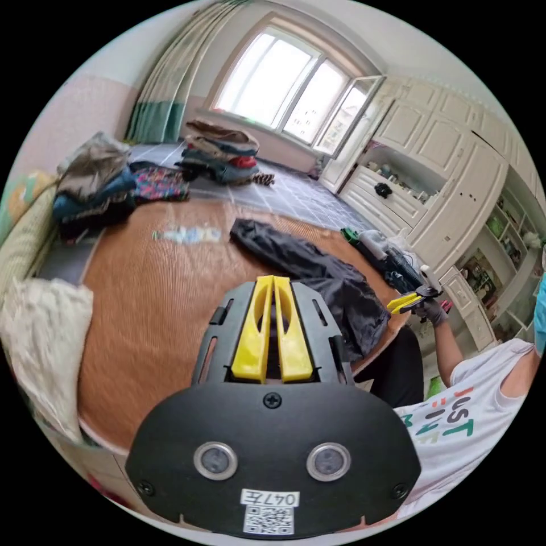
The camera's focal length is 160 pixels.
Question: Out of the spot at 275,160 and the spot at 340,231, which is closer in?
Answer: The spot at 340,231.

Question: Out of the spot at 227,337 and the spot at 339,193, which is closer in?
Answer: The spot at 227,337.

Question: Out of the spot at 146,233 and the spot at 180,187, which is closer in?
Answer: The spot at 146,233.

